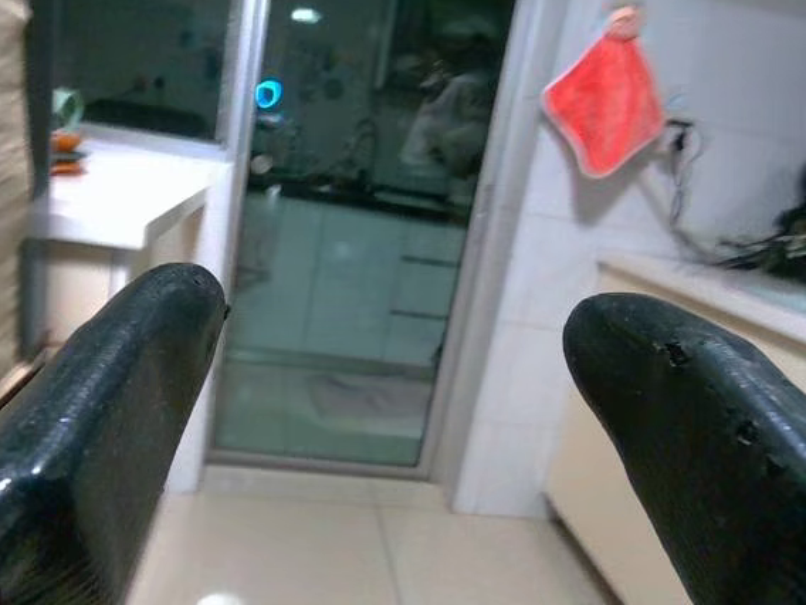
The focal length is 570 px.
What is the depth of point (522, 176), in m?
1.25
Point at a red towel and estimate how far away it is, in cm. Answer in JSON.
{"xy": [602, 104], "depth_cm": 113.7}
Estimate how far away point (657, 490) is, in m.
0.08
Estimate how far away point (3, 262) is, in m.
0.46
